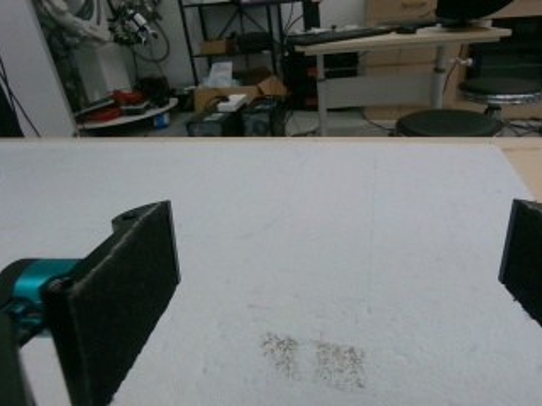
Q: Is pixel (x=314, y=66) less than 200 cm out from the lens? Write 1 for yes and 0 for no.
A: 0
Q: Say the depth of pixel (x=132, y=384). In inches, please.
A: Approx. 6.8 in.
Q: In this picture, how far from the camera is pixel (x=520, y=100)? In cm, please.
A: Approx. 134.2 cm.
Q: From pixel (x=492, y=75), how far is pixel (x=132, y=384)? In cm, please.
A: Approx. 277.5 cm.
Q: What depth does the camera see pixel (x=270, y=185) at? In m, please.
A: Approx. 0.341 m.
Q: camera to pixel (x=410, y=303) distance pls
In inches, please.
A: Approx. 7.6 in.
